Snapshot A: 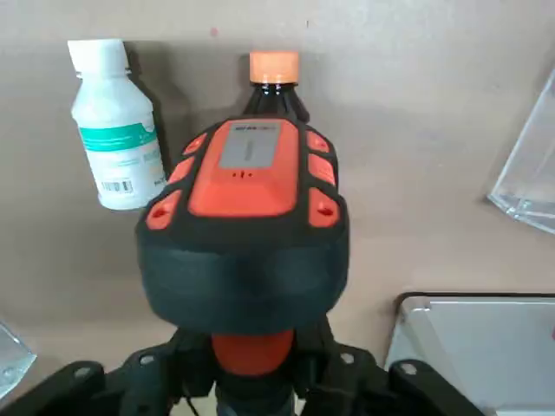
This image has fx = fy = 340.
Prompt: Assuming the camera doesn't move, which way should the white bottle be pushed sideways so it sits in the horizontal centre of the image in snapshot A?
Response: right

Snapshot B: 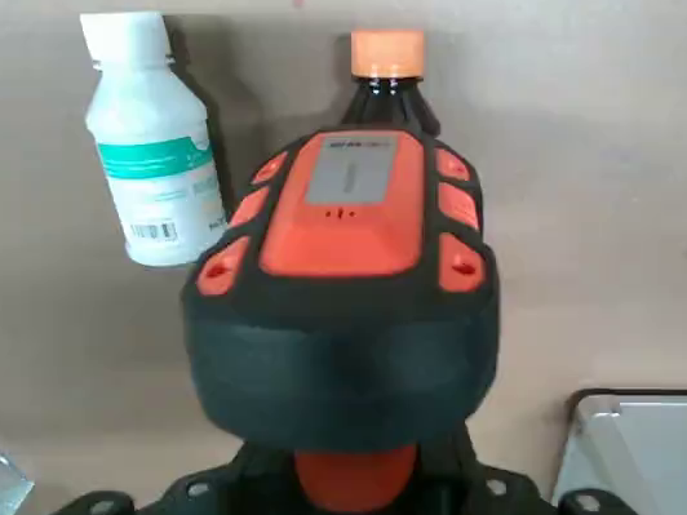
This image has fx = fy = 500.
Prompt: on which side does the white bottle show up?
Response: left

